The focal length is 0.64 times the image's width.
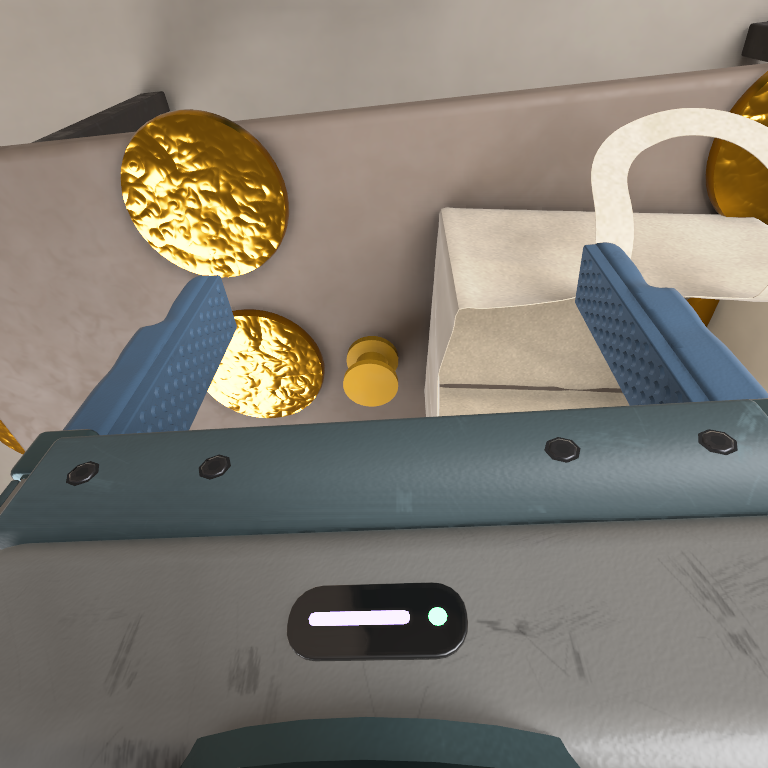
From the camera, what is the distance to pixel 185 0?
1077mm

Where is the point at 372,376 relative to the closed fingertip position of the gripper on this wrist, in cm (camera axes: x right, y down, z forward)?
(-1.9, 2.1, 47.2)

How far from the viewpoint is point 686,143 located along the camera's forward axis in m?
0.513

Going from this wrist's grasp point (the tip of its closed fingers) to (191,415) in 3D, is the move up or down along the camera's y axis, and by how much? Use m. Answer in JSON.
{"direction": "down", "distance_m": 0.039}

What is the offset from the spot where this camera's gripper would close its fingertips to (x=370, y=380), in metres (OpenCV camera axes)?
(-0.022, 0.026, 0.476)

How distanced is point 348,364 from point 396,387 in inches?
3.26

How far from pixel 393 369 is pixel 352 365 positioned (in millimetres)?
76

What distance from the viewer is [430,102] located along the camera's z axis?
0.508 meters

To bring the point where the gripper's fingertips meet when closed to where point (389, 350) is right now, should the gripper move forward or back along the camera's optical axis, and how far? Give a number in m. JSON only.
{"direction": "forward", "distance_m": 0.507}

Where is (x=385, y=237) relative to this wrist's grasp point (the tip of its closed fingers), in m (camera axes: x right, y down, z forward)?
(-0.003, -0.139, 0.422)

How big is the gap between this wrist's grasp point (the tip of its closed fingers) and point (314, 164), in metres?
0.432

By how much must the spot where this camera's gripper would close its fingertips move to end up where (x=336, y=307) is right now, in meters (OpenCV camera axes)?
(-0.065, -0.067, 0.482)

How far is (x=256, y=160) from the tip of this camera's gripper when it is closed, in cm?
43.4

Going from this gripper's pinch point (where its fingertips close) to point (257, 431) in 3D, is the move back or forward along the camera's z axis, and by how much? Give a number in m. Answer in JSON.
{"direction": "back", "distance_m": 0.081}

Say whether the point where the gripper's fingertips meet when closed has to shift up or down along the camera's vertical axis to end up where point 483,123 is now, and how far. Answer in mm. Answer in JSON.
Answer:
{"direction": "up", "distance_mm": 230}

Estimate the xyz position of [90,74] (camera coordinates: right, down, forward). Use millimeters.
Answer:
(-679, -716, 1168)

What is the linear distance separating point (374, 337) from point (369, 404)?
8.8 cm

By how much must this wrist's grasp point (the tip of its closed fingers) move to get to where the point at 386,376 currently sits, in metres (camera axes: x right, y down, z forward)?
(-0.002, 0.021, 0.471)

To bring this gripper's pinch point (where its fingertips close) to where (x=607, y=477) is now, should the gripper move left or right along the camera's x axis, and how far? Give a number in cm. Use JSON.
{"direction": "right", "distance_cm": 2.5}

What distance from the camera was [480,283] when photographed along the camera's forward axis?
0.428 meters
